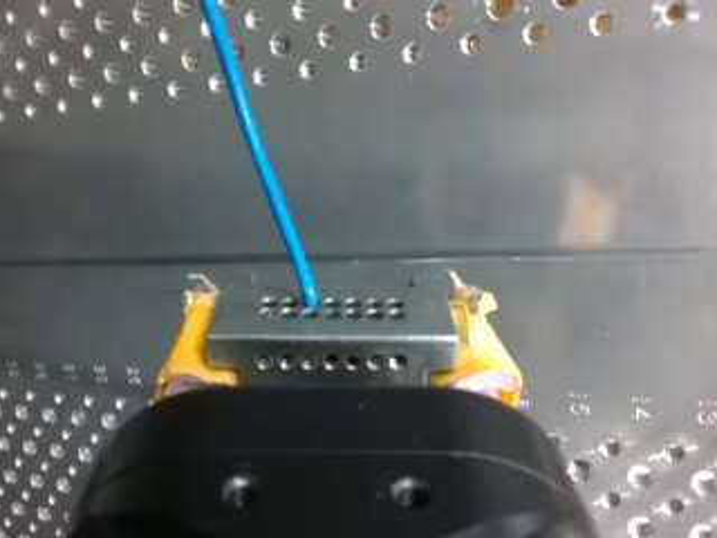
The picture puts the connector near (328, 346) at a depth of 11.1cm.
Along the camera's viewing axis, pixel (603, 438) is 23.9cm out.
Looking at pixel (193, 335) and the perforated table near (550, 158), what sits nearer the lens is pixel (193, 335).
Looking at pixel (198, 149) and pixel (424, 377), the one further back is pixel (198, 149).
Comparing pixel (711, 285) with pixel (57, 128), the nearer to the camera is pixel (711, 285).
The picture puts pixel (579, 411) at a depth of 24.1cm.
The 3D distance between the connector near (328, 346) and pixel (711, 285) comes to 15.6cm.
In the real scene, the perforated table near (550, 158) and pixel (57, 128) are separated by 21.3cm, point to point.
